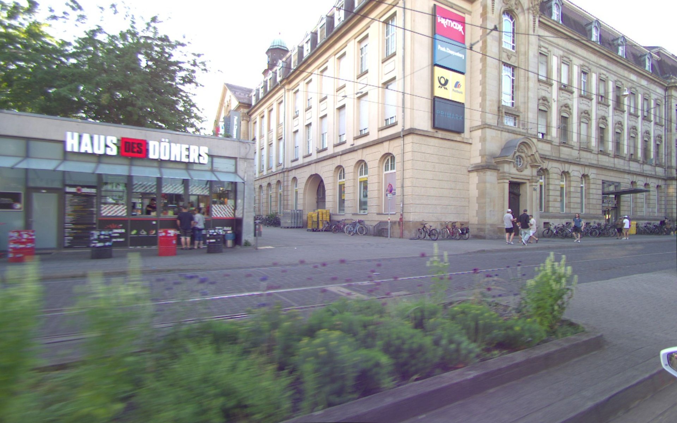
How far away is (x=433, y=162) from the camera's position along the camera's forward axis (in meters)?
23.6

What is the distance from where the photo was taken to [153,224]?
46.5 feet

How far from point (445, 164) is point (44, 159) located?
2141cm

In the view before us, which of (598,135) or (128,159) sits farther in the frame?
(598,135)

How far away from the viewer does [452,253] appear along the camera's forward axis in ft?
41.0

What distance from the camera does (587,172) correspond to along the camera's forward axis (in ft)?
108

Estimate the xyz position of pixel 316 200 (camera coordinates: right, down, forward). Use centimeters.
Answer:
(-269, -151, 3847)

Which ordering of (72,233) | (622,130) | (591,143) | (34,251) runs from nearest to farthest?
1. (34,251)
2. (72,233)
3. (591,143)
4. (622,130)

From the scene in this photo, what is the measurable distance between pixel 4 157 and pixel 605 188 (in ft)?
144

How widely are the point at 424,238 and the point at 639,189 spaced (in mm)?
34733

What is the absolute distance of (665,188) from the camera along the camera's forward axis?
136 ft

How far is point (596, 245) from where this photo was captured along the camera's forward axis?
16916 mm

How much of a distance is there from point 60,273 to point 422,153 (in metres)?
19.9

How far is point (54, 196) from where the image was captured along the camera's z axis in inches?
494

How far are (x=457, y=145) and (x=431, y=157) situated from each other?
2.76 metres

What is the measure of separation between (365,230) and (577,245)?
13.2 m

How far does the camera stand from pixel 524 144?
25653mm

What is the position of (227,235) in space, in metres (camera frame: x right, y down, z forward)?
(-4.99, 0.92, 15.21)

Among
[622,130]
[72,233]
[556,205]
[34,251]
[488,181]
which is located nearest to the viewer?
[34,251]

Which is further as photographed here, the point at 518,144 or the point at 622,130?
the point at 622,130

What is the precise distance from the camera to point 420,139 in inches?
907

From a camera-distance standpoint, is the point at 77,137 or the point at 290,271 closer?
the point at 290,271

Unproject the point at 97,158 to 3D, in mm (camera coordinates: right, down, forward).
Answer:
(-9232, -2018, 13153)
